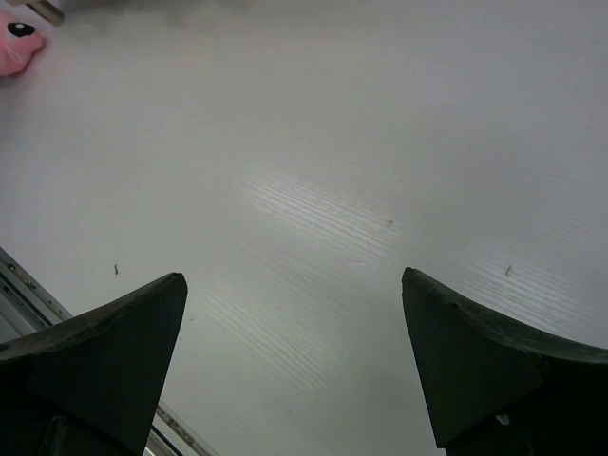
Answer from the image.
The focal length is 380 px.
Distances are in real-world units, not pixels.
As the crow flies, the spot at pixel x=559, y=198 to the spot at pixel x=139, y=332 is 11 inches.
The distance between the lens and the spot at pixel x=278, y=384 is 12 inches.
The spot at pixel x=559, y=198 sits 10 inches from the camera.
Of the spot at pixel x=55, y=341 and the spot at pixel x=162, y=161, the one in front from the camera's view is the spot at pixel x=55, y=341.
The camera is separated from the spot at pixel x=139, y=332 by 4 inches.
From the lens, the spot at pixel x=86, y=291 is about 16 inches away.
